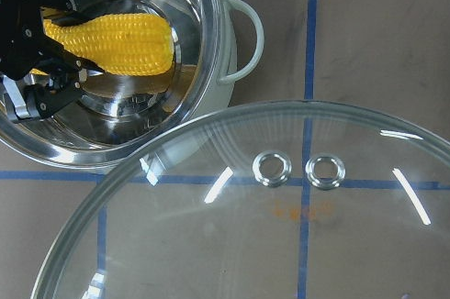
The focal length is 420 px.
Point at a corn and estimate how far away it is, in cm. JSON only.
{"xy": [131, 44], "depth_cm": 36.7}
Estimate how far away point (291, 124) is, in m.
0.217
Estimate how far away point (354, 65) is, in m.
0.478
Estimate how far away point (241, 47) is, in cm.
47.9
